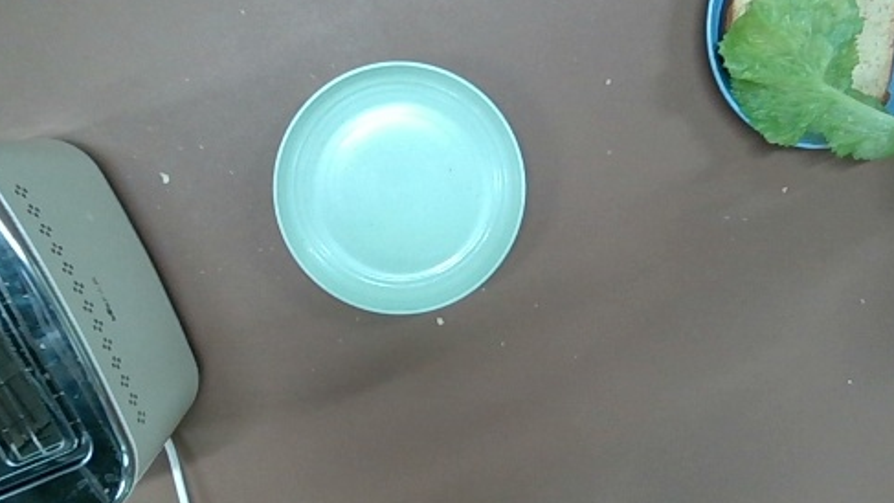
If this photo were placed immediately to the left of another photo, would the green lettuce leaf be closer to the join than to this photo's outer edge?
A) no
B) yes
B)
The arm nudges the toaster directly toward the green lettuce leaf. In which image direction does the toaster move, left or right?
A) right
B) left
A)
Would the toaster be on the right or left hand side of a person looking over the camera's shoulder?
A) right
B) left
B)
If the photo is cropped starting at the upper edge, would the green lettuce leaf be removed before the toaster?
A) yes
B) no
A)
